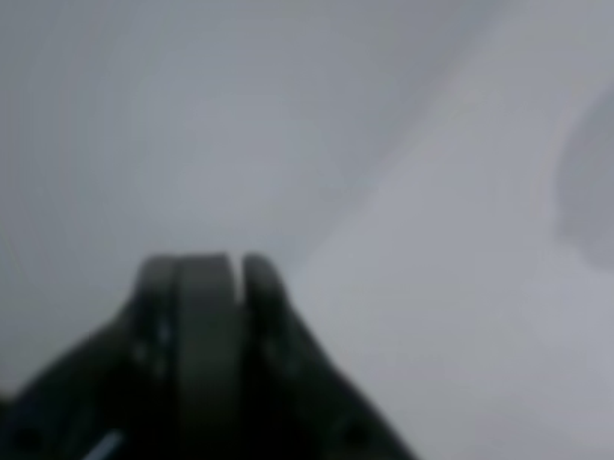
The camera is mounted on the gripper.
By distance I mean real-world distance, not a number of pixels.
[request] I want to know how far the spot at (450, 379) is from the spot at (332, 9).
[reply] 10.3 centimeters
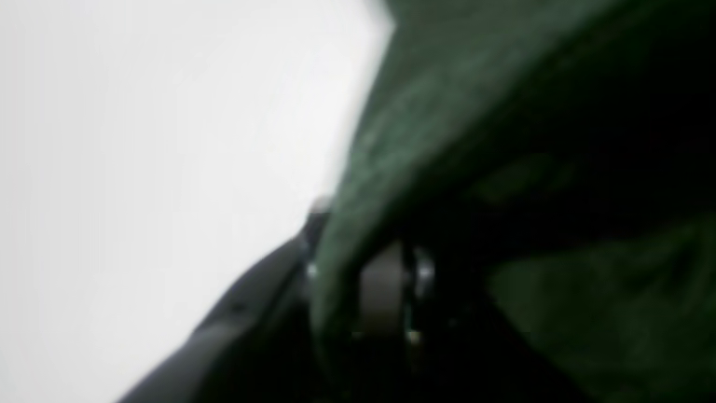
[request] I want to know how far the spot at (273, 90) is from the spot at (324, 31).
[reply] 2.3 centimeters
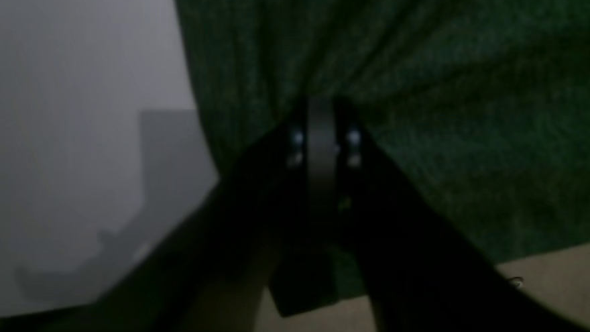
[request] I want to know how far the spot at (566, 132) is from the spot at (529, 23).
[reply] 3.8 centimeters
